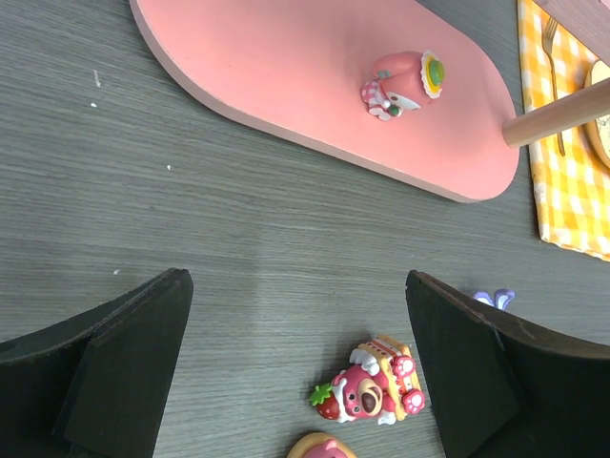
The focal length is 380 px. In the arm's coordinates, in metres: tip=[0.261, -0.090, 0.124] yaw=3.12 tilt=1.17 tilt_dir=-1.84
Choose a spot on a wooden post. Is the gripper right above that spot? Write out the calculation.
Wooden post: pixel (585, 105)
Going straight down, the gripper lands at: (213, 292)
Gap right in the image ≈ 0.292 m
Gap up in the image ≈ 0.166 m
Image right, in the arm's axes = (cos(yaw), sin(yaw)) = (cos(3.12), sin(3.12)) = (-1.000, 0.022)
Image up, in the arm's axes = (-sin(yaw), cos(yaw)) = (-0.022, -1.000)
Move = gap right · image right + gap up · image up = 0.292 · (-1.000, 0.022) + 0.166 · (-0.022, -1.000) = (-0.296, -0.160) m
Goal = tip + move = (0.261, -0.090) + (-0.296, -0.160) = (-0.035, -0.250) m
Length of the move = √((-0.296)² + (-0.160)²) = 0.336 m
Lined up (within 0.02 m)? 0.336 ≥ 0.02, so no
